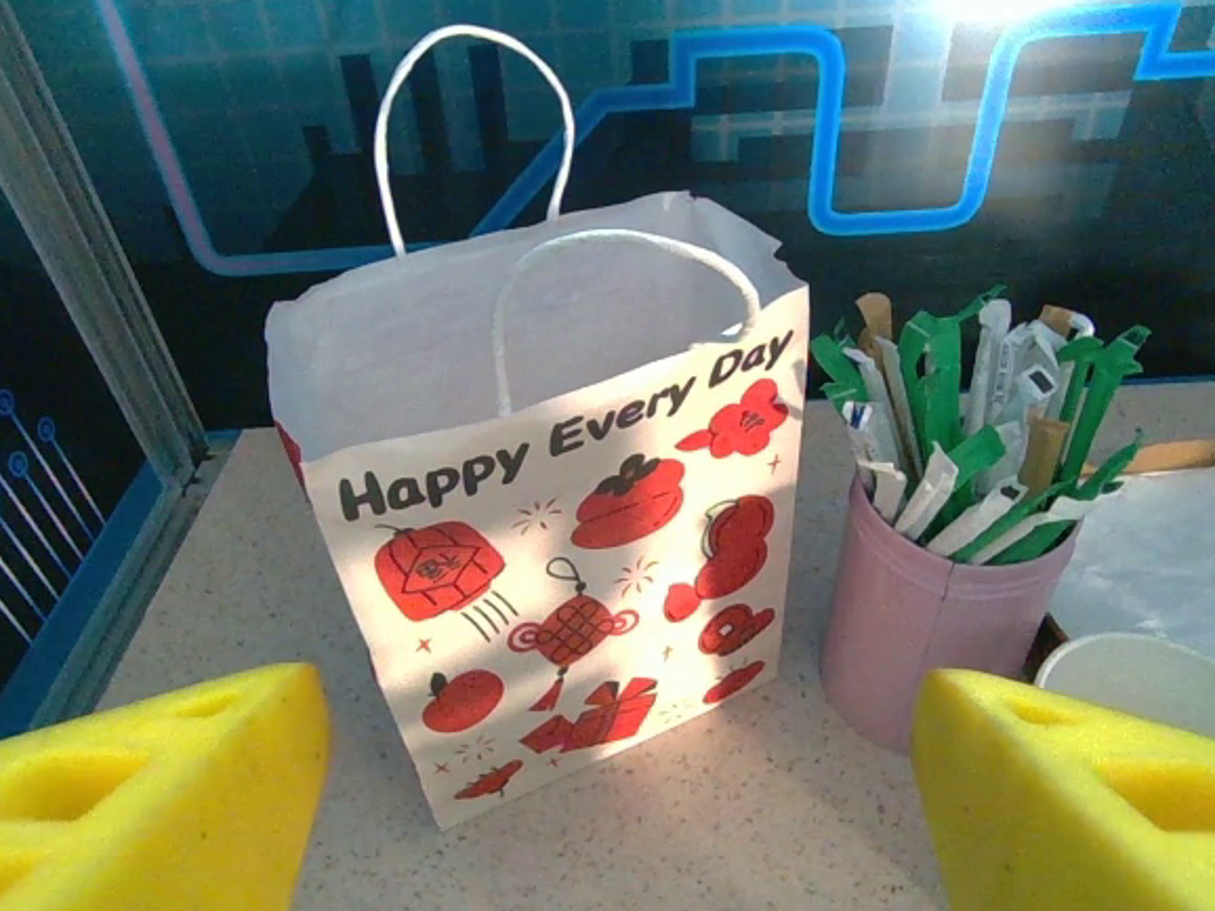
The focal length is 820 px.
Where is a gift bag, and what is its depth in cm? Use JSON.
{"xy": [543, 421], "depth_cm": 28.6}
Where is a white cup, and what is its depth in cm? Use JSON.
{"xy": [1148, 676], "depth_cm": 31.3}
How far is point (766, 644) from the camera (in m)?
0.462
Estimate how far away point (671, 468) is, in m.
0.348
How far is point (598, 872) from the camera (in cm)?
40.6
